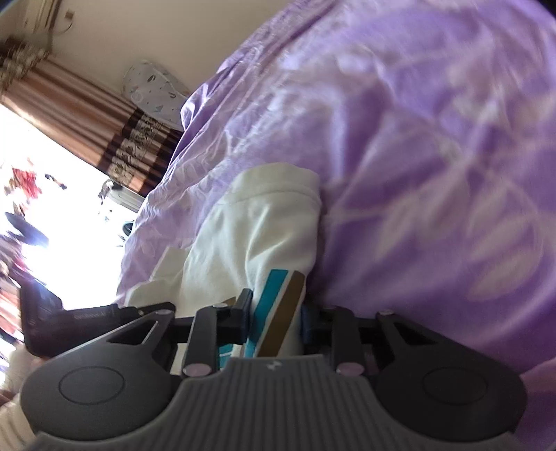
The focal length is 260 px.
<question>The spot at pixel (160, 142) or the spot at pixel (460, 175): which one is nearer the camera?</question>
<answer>spot at pixel (460, 175)</answer>
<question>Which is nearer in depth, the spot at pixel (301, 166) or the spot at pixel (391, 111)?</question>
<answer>spot at pixel (391, 111)</answer>
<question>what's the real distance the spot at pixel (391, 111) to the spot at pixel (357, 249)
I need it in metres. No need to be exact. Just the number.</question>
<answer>0.10</answer>
